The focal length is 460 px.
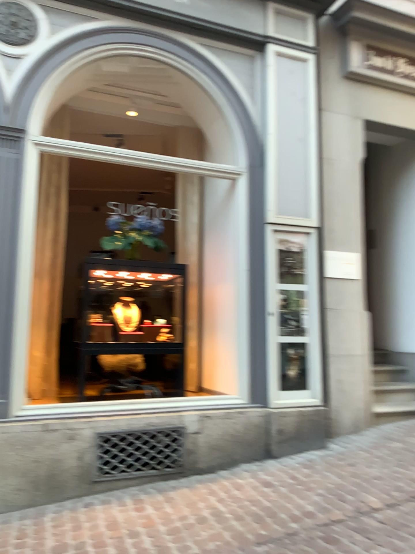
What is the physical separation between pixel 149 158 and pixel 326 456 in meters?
2.88

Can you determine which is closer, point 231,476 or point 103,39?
point 231,476

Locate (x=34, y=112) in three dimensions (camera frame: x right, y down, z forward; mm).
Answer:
(-1312, -1207, 3490)

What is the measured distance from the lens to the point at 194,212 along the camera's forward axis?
184 inches

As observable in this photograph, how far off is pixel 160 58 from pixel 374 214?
2.64 meters

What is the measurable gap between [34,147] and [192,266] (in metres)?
1.79

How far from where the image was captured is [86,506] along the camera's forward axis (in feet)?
9.89

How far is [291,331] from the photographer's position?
13.9 feet

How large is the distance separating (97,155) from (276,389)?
8.14 ft

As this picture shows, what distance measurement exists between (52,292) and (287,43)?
320cm

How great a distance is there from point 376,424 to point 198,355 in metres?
1.81

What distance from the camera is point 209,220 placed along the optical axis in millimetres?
4602

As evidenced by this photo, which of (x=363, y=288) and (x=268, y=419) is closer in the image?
(x=268, y=419)

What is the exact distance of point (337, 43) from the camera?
14.3 ft

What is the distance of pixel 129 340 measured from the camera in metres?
4.13

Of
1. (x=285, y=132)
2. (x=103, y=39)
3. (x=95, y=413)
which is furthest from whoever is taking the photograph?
(x=285, y=132)

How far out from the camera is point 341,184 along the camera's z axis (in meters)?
4.39

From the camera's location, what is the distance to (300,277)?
430 centimetres

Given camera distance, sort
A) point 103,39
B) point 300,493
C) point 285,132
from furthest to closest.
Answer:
point 285,132, point 103,39, point 300,493

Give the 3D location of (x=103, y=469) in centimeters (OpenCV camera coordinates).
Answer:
(-74, 143, 330)

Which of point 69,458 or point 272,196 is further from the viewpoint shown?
point 272,196

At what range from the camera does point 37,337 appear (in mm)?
3988

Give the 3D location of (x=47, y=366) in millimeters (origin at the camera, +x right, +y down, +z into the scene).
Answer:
(-1420, 845, 4086)
